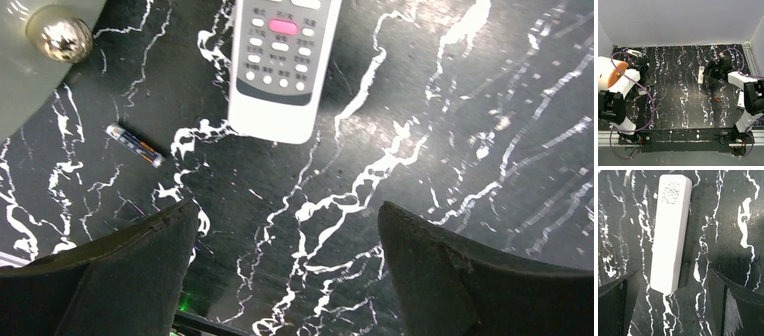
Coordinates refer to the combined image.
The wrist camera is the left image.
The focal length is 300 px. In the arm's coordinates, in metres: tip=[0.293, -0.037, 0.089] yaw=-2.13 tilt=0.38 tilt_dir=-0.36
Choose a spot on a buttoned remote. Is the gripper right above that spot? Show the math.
Buttoned remote: pixel (283, 67)
Where the gripper would land: (297, 146)
Gap right in the image ≈ -0.006 m
Gap up in the image ≈ 0.056 m
Image right, in the arm's axes = (cos(yaw), sin(yaw)) = (cos(-2.13), sin(-2.13)) = (-0.531, -0.848)
Image up, in the arm's axes = (-sin(yaw), cos(yaw)) = (0.848, -0.531)
Move = gap right × image right + gap up × image up = -0.006 × (-0.531, -0.848) + 0.056 × (0.848, -0.531) = (0.051, -0.025) m
Goal = tip + move = (0.293, -0.037) + (0.051, -0.025) = (0.344, -0.062) m
Length of the move = √(0.051² + (-0.025)²) = 0.057 m
Lined up (within 0.02 m)? 0.057 ≥ 0.02, so no
